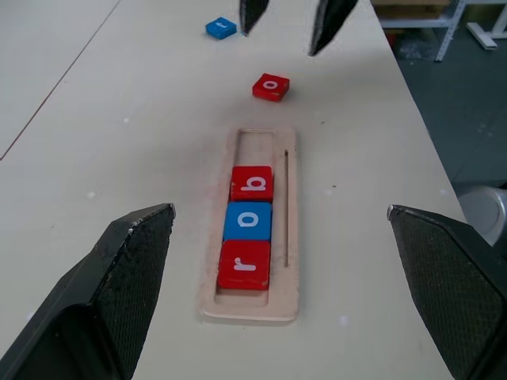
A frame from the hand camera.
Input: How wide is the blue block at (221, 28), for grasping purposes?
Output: about 0.034 m
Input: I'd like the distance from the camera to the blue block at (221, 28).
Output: about 0.381 m
